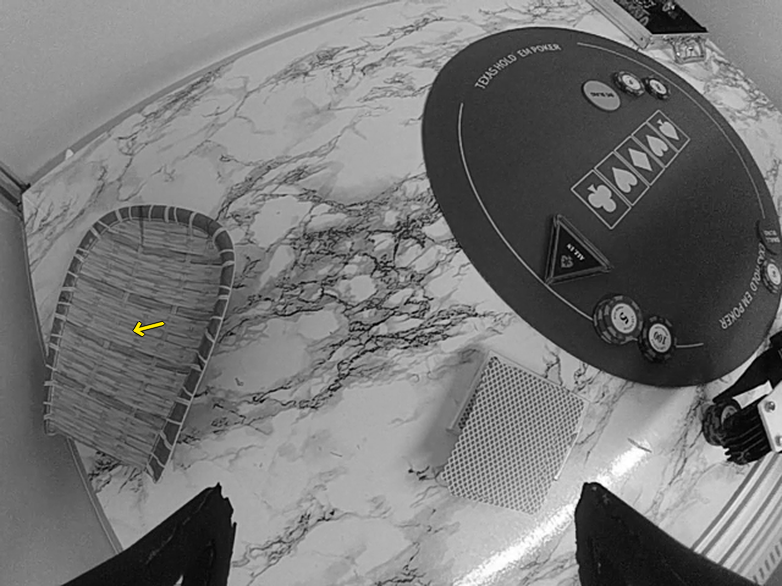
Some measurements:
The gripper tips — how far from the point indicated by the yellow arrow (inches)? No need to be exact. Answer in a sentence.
The point indicated by the yellow arrow is 12 inches away.
